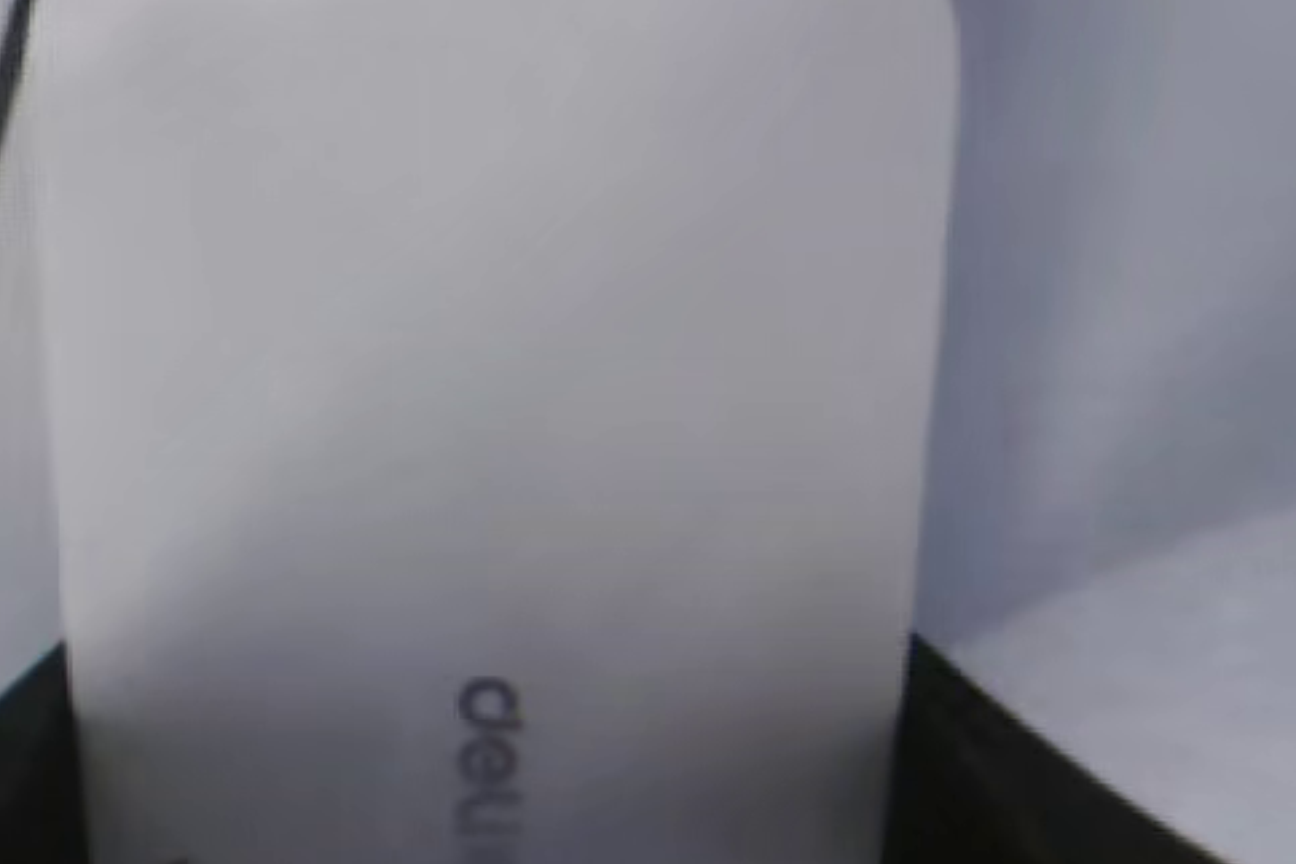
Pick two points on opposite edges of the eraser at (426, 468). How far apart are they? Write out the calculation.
Physical span ≈ 6.0 cm
Edge pixels: (55, 468), (924, 468)
Span in the image = 924 - 55 = 869 px
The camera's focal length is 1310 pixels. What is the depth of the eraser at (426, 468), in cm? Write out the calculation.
Depth = focal length × physical span / span in the image = 1310 × 6.0 / 869 = 9.0 cm
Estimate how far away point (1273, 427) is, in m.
0.14
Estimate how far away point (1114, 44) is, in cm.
13.1
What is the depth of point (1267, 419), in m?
0.14
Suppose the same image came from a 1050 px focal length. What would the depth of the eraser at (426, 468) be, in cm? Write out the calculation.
Depth = focal length × physical span / span in the image = 1050 × 6.0 / 869 = 7.2 cm
